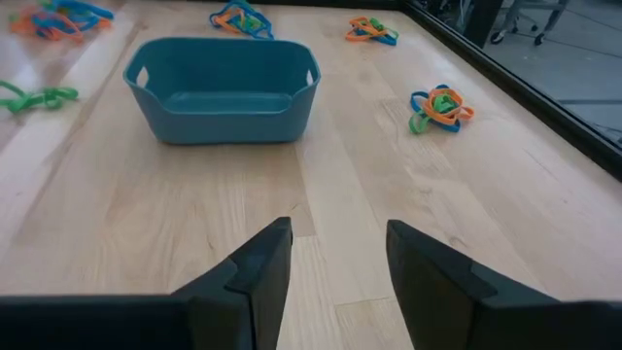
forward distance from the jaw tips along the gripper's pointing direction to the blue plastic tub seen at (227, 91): 25 cm.
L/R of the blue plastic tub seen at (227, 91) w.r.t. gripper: Left.
